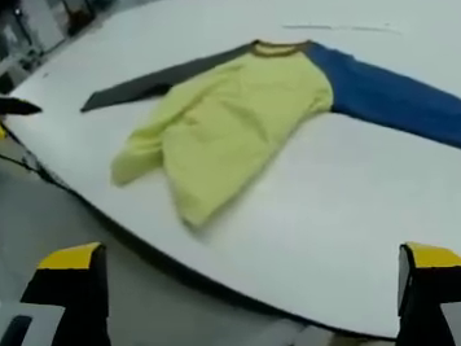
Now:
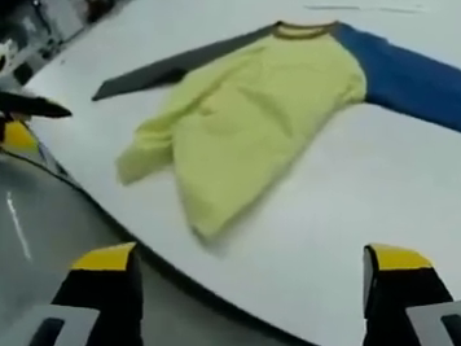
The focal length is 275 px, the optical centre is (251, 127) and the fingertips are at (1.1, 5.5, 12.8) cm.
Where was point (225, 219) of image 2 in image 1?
[209, 212]
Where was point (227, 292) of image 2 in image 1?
[218, 275]
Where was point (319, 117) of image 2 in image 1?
[290, 125]
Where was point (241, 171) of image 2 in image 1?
[224, 172]
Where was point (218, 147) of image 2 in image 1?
[203, 152]
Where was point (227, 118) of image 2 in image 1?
[210, 127]
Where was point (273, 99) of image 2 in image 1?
[252, 111]
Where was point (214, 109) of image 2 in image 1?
[198, 119]
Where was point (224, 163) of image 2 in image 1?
[209, 166]
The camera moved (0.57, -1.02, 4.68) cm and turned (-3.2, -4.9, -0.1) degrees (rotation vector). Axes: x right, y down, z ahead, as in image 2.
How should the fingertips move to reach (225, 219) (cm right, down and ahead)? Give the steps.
Same point in image 1: (209, 212)
Lens distortion: small
With the camera's turn undone = (209, 212) rotated by (3.2, 4.9, 0.1) degrees = (233, 195)
Disparity in y = 195 - 219 = -24 px
Pixels from centre = 195 - 127 = 68 px
Depth = (focal length * move down - pixels from centre * move ahead) / disparity = (275 * (-1.02) - 68 * 4.68) / (-24) = (-280.5 - 318.24) / (-24) = -598.74 / (-24) = 24.9 cm
Right of the camera: about -2.5 cm
Down from the camera: about 8.7 cm
Offset = (right, down, depth) - fingertips = (-2.5, 8.7, 24.9) - (1.1, 5.5, 12.8) = (-3.6, 3.2, 12.1) cm
Between the fingers? no
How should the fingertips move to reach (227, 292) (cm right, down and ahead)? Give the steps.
Same point in image 1: (218, 275)
Lens distortion: too large to triangulate
Depth: about 20.5 cm
Right of the camera: about -2.1 cm
Down from the camera: about 14.2 cm
Offset = (right, down, depth) - fingertips = (-2.1, 14.2, 20.5) - (1.1, 5.5, 12.8) = (-3.2, 8.7, 7.7) cm
Between the fingers? no
